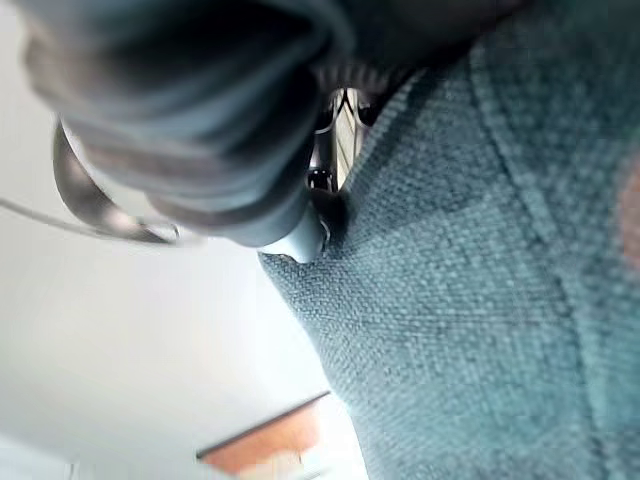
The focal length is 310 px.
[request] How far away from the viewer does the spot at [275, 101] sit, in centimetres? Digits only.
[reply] 6.1
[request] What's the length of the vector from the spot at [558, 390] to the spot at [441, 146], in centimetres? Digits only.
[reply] 7.6
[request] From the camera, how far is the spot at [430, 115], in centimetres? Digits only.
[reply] 7.8
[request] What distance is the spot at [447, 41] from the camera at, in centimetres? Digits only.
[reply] 7.3
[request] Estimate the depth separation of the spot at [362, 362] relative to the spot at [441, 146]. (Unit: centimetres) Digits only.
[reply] 5.6
